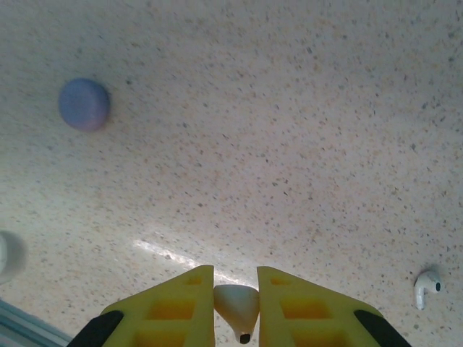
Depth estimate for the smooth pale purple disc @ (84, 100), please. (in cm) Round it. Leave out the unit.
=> 26
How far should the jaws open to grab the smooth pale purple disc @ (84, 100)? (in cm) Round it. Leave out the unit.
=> 5
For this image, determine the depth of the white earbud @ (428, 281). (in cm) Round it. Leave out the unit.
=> 21
